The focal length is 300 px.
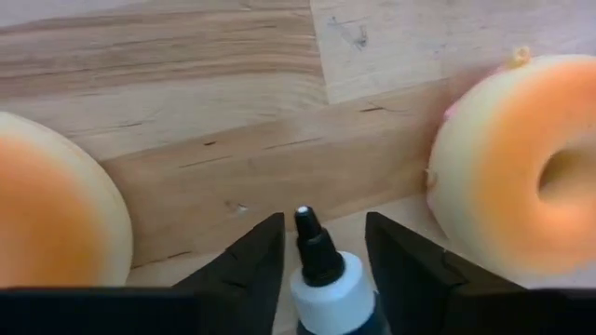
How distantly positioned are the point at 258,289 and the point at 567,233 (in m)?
0.113

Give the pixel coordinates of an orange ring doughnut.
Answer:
[521, 167]

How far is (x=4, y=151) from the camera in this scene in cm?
7.7

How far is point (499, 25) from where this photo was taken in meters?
0.111

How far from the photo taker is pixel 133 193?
0.338 ft

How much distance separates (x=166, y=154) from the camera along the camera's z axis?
4.02 inches

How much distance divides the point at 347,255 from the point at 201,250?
5.4cm

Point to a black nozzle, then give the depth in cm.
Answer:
(320, 270), 9.6 cm

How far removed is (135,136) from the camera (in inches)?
3.89

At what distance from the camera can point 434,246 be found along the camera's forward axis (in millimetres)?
77

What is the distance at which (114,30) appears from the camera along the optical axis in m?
0.091

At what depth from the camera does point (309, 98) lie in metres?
0.106

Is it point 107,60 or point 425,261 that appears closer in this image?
point 425,261

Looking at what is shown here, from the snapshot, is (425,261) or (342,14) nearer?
(425,261)

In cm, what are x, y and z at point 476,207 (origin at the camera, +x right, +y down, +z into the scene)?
(5.7, 1.2, 9.7)

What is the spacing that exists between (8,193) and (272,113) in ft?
0.244

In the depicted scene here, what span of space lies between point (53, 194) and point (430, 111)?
0.124 meters

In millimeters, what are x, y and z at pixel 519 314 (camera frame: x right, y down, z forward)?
(31, 20, 42)
